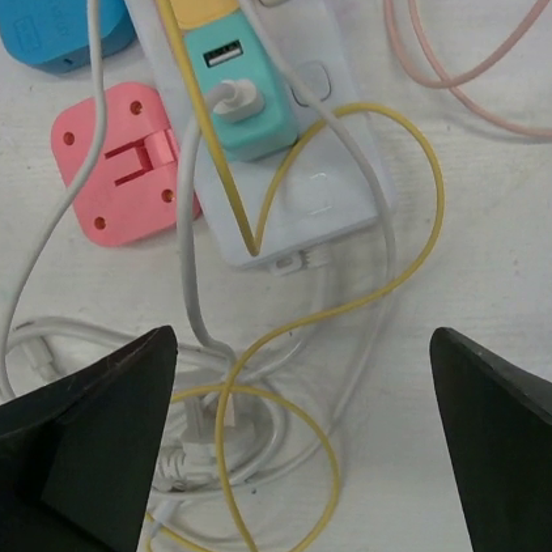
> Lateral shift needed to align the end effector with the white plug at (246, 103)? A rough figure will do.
left 2 cm
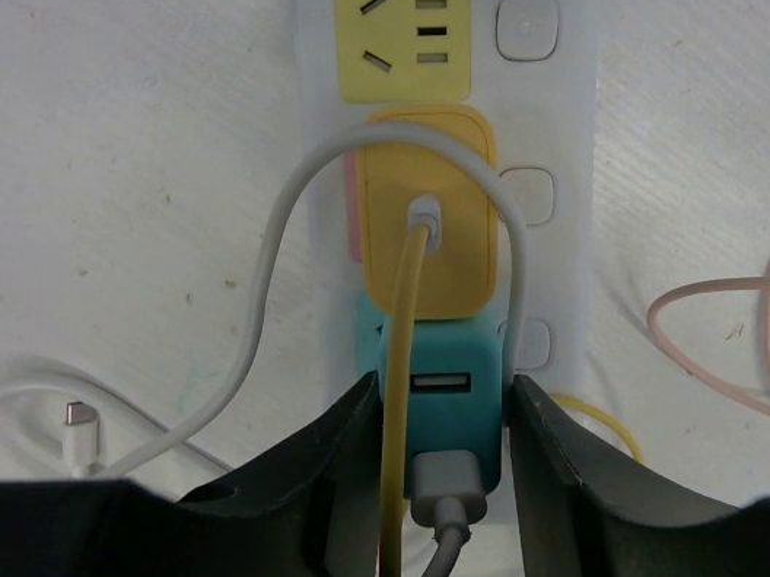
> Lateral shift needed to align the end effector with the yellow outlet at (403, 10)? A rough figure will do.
left 1 cm
